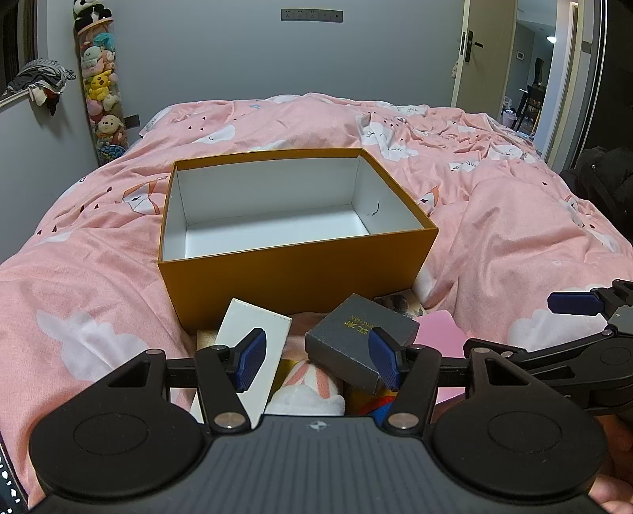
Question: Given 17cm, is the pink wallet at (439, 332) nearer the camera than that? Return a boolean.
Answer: false

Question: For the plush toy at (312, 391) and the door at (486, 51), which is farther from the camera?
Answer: the door

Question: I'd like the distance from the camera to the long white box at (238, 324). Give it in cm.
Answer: approx. 24.1cm

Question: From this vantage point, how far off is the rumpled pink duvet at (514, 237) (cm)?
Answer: approx. 31.3cm

